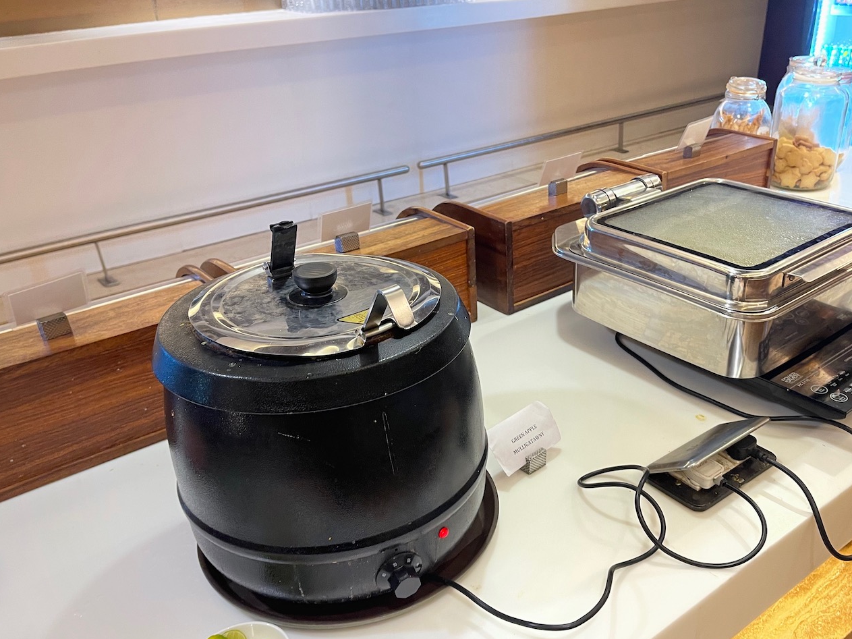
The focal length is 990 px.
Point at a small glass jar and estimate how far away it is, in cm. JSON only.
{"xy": [808, 129], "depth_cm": 195.2}
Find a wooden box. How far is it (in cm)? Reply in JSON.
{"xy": [527, 237], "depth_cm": 150.3}
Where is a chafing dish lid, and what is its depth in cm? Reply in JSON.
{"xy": [734, 223], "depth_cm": 130.2}
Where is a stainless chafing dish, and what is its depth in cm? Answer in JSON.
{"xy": [721, 270], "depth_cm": 117.8}
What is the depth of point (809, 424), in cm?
124.1
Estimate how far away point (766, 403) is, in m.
1.28
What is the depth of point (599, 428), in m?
1.26
